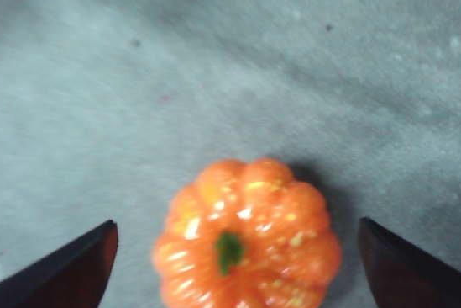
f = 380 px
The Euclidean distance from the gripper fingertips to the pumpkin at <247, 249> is 0.035 m.
